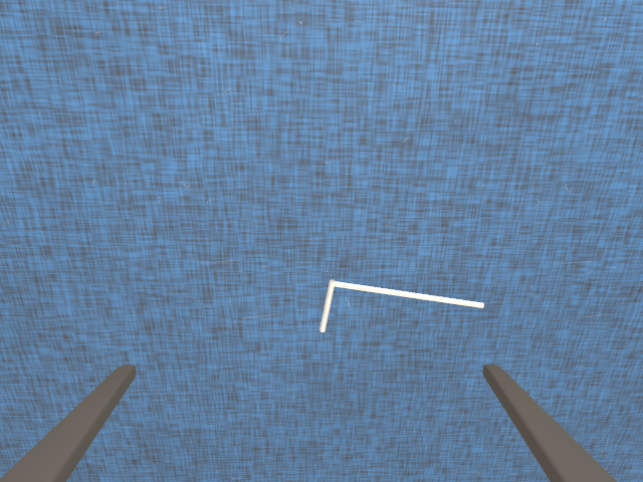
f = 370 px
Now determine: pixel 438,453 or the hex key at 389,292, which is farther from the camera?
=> Pixel 438,453
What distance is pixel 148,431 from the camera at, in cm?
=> 22.8 centimeters
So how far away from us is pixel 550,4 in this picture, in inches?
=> 6.2 inches
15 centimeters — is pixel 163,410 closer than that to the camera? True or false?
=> False
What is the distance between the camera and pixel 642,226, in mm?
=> 192 millimeters
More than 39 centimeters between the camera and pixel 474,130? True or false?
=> False
